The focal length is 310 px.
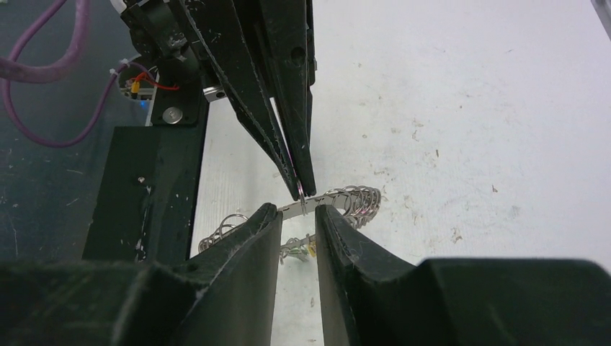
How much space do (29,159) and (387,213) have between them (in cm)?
51.7

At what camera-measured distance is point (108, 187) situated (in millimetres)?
431

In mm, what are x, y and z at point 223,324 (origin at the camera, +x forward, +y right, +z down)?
(61, -16, 30)

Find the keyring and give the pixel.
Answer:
(350, 199)

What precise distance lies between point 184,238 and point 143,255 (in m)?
0.053

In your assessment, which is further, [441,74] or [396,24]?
[396,24]

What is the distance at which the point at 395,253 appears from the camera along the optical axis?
1.332 feet

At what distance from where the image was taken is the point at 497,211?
430 mm

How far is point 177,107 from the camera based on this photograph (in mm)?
479

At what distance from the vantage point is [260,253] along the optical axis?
10.0 cm

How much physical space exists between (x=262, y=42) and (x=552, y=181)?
489 mm

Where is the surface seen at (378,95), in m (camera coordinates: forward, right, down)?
(0.504, 0.121, -0.124)

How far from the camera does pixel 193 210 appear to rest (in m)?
0.426

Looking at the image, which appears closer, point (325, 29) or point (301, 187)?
point (301, 187)

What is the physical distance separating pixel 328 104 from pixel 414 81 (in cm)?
15.2

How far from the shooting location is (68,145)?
45.4 cm

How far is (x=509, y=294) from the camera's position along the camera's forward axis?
0.105 ft
